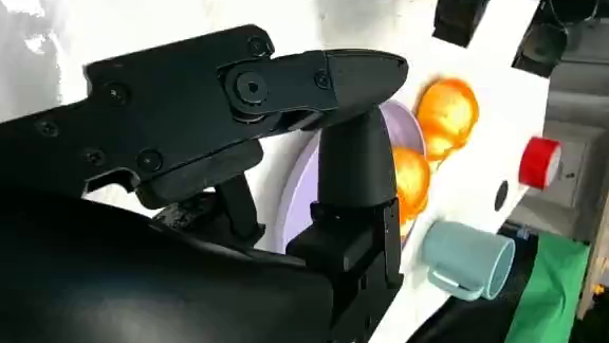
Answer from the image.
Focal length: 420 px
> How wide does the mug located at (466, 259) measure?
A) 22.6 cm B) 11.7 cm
B
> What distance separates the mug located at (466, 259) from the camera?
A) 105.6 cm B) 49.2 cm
B
